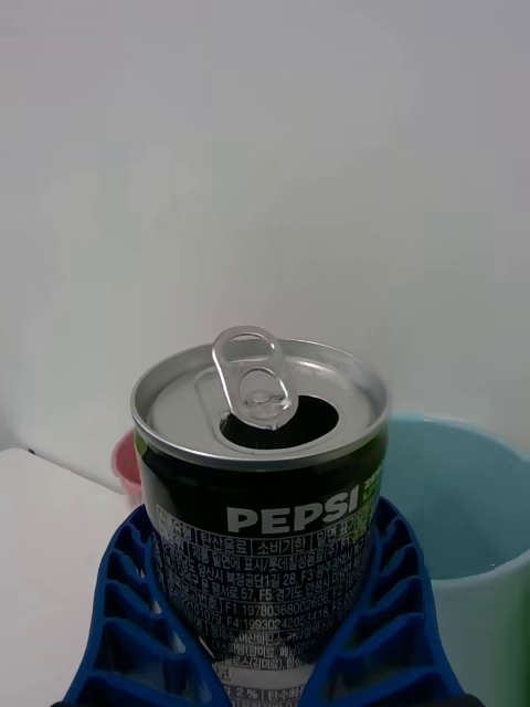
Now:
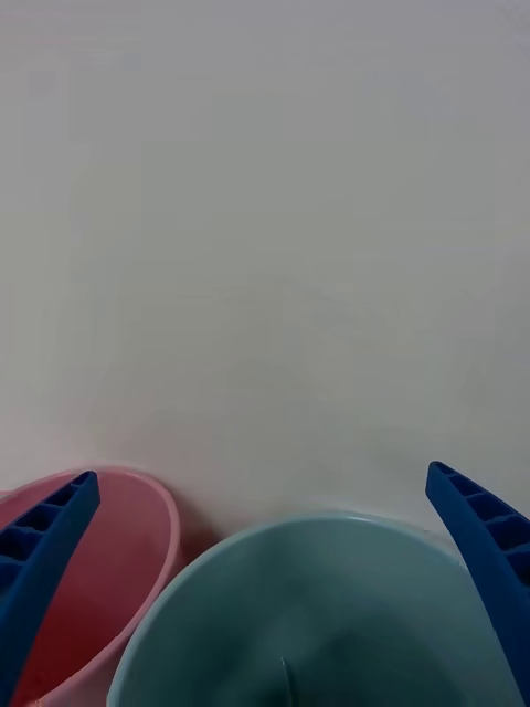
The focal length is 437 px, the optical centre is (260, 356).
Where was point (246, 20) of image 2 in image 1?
[376, 104]
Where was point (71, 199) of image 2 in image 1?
[254, 206]
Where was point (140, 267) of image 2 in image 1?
[294, 248]
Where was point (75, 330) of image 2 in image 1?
[243, 292]
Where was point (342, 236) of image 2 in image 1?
[427, 226]
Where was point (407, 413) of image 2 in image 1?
[467, 343]
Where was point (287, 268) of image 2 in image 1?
[391, 247]
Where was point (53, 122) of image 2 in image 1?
[250, 160]
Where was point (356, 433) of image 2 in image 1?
[431, 359]
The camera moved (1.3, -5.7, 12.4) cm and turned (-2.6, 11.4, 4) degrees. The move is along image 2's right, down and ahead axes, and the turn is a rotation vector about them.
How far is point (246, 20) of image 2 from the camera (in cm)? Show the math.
Match in image 1: (376, 104)
Lens distortion: too large to triangulate
Depth: about 15.9 cm
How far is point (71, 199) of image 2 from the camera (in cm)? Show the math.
Match in image 1: (254, 206)
Lens distortion: small
Without the rotation = (254, 206) rotated by (2.6, -11.4, -4) degrees = (153, 183)
Shift in x = 153 - 71 = 82 px
Pixels from centre = 153 - 260 = -107 px
Depth = (focal length * move right - pixels from centre * move ahead) / shift = (437 * 1.3 - (-107) * 12.4) / 82 = (568.1 - (-1326.8)) / 82 = 1894.9 / 82 = 23.1 cm
